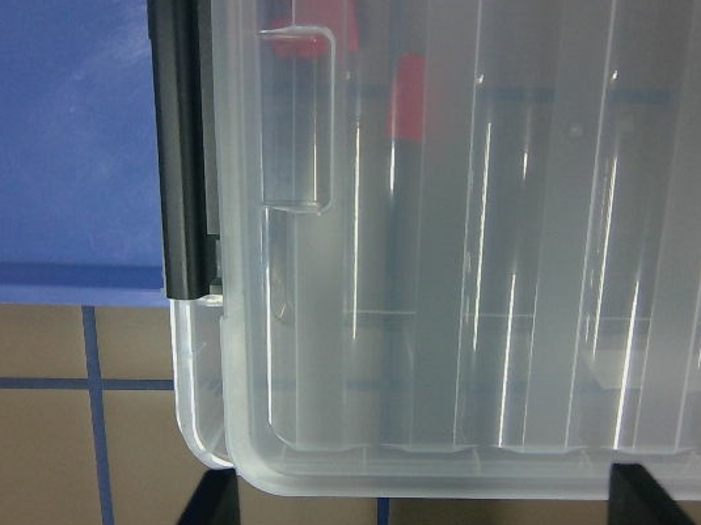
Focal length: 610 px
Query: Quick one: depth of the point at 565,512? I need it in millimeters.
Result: 538 millimeters.
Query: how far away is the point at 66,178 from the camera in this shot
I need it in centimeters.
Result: 46 centimeters.
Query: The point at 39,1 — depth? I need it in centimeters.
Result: 43 centimeters.
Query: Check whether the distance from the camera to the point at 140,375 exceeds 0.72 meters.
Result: No.
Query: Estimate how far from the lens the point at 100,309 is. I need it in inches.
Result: 19 inches.
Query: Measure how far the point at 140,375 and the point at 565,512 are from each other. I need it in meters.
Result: 0.39 meters.
